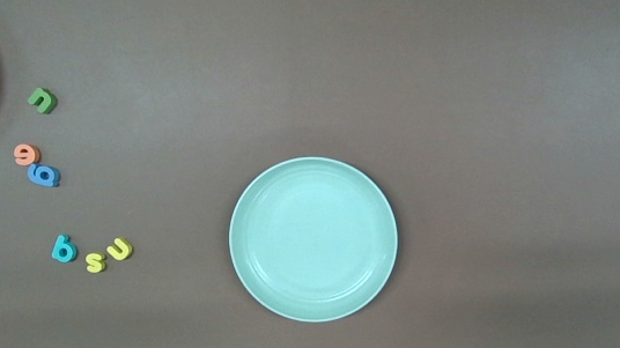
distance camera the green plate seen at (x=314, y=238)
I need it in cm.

55.0 centimeters

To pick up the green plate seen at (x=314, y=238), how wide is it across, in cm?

20.1 centimeters

